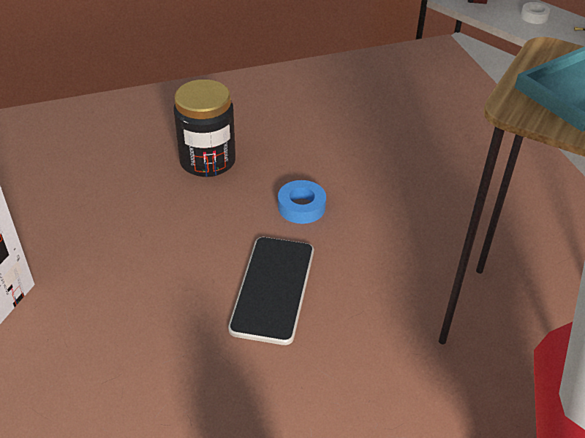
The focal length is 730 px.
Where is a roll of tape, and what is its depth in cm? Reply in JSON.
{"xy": [301, 210], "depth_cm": 88.9}
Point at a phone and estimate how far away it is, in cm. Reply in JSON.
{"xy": [272, 291], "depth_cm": 80.9}
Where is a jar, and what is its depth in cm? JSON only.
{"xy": [205, 128], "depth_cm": 89.6}
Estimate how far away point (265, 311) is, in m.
0.79
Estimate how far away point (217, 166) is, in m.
0.94
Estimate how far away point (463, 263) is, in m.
0.68
